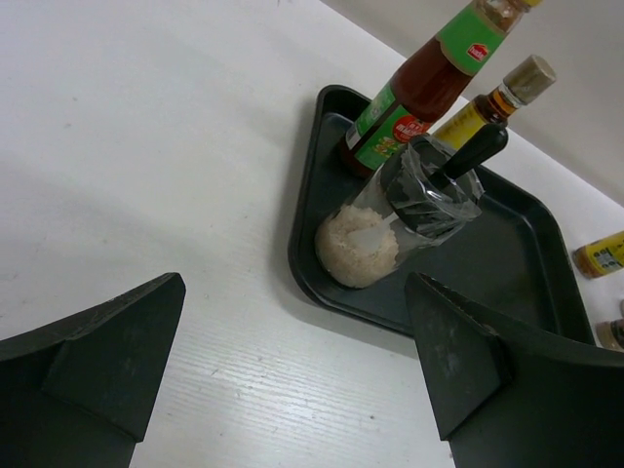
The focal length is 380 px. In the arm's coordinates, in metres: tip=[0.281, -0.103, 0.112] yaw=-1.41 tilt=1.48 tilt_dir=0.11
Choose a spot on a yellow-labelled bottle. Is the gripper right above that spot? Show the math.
Yellow-labelled bottle: pixel (533, 75)
Going straight down, the gripper lands at: (212, 350)
Offset right in the image: about 0.168 m
Offset up in the image: about 0.187 m
Image right, in the arm's axes = (cos(yaw), sin(yaw)) = (cos(-1.41), sin(-1.41)) = (0.160, -0.987)
Image up, in the arm's axes = (-sin(yaw), cos(yaw)) = (0.987, 0.160)
Move = offset right * image right + offset up * image up = 0.168 * (0.160, -0.987) + 0.187 * (0.987, 0.160) = (0.211, -0.136) m
Target = tip + move = (0.281, -0.103) + (0.211, -0.136) = (0.492, -0.239) m
Length of the move = sqrt(0.211^2 + (-0.136)^2) = 0.251 m
Lined up (within 0.02 m)? 0.251 >= 0.02, so no
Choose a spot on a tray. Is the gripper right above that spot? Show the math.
Tray: pixel (508, 260)
Going straight down, the gripper lands at: (212, 350)
Offset right in the image: about 0.312 m
Offset up in the image: about 0.142 m
Image right, in the arm's axes = (cos(yaw), sin(yaw)) = (cos(-1.41), sin(-1.41)) = (0.160, -0.987)
Image up, in the arm's axes = (-sin(yaw), cos(yaw)) = (0.987, 0.160)
Move = offset right * image right + offset up * image up = 0.312 * (0.160, -0.987) + 0.142 * (0.987, 0.160) = (0.190, -0.285) m
Target = tip + move = (0.281, -0.103) + (0.190, -0.285) = (0.471, -0.388) m
Length of the move = sqrt(0.190^2 + (-0.285)^2) = 0.343 m
Lined up (within 0.02 m)? 0.343 >= 0.02, so no
